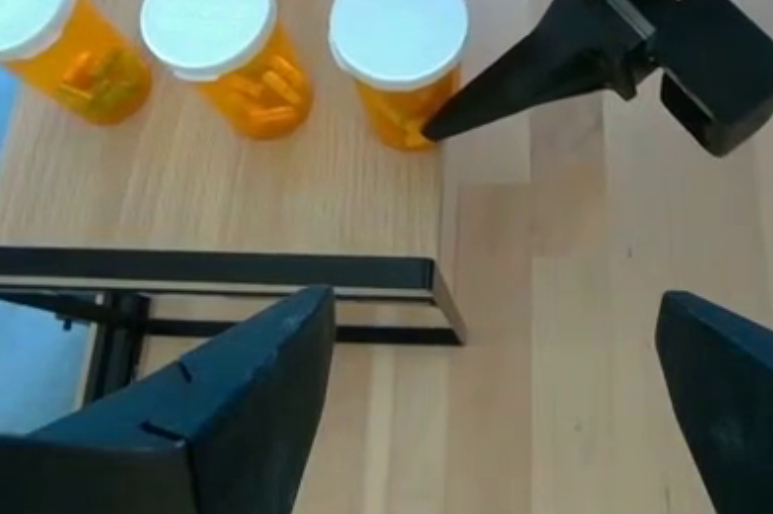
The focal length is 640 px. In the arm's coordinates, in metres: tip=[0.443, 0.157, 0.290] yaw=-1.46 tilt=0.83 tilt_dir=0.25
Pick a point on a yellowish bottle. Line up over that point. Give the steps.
Yellowish bottle: at (20, 16)
Going straight down, the gripper lands at: (533, 470)
Error right in the image ≈ -0.171 m
Error up in the image ≈ 0.134 m
Image right, in the arm's axes = (cos(yaw), sin(yaw)) = (cos(-1.46), sin(-1.46)) = (0.111, -0.994)
Image up, in the arm's axes = (-sin(yaw), cos(yaw)) = (0.994, 0.111)
Move = error right × image right + error up × image up = -0.171 × (0.111, -0.994) + 0.134 × (0.994, 0.111) = (0.114, 0.185) m
New position = tip + move = (0.443, 0.157) + (0.114, 0.185) = (0.557, 0.342) m
Distance to move = √(0.114² + 0.185²) = 0.217 m
Lined up to begin with (within 0.02 m)? 0.217 ≥ 0.02, so no
